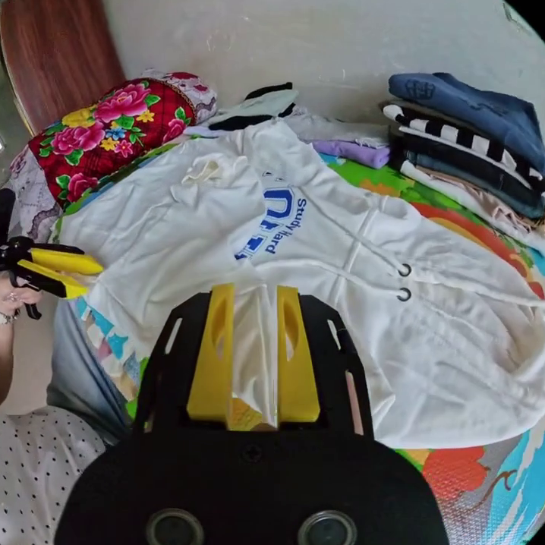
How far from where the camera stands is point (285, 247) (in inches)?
11.44

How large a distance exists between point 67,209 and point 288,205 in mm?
746

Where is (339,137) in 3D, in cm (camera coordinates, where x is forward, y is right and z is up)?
(49.1, 18.0, 35.4)

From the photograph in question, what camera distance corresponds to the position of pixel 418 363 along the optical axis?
178mm

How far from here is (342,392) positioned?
6.3 centimetres

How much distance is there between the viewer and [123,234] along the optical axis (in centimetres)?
37.0

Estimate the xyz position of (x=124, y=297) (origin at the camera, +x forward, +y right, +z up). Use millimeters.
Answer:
(253, -205, -33)

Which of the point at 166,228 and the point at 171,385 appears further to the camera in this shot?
the point at 166,228

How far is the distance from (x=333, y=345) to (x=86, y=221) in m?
0.631

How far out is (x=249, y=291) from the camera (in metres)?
0.241

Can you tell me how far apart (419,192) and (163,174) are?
2.113 ft

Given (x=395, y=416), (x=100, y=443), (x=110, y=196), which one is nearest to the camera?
(x=395, y=416)

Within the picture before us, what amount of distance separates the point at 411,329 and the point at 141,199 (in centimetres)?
58.0

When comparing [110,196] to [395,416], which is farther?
[110,196]

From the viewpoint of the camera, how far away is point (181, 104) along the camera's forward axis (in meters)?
0.707

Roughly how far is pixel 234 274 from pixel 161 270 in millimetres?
118

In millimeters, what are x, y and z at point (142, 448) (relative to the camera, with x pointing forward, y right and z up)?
(37, -33, -46)

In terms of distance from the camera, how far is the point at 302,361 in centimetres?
7.4

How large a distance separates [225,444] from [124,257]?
0.378m

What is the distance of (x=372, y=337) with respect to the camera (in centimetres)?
20.1

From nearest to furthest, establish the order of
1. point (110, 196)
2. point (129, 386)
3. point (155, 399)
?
point (155, 399)
point (129, 386)
point (110, 196)

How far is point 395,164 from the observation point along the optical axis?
1.506 ft
